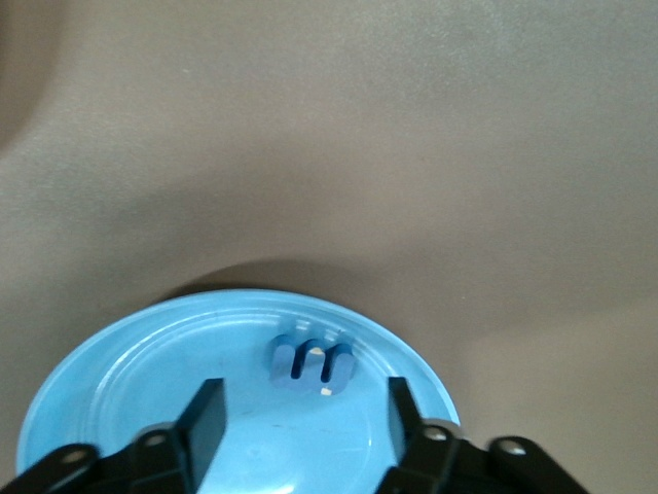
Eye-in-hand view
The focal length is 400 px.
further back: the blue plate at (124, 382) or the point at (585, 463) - The point at (585, 463).
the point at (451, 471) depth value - 100 millimetres.
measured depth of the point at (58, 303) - 172 millimetres.
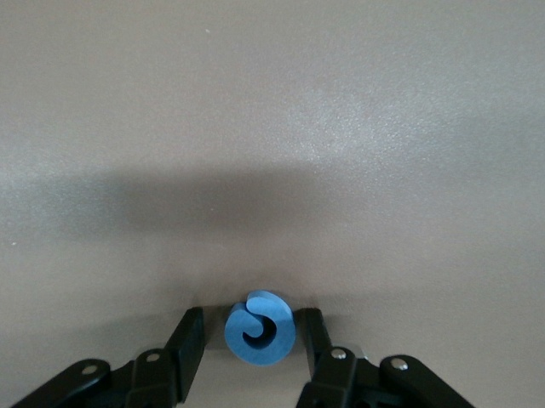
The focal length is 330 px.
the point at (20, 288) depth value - 153 millimetres.
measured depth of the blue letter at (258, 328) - 146 millimetres.
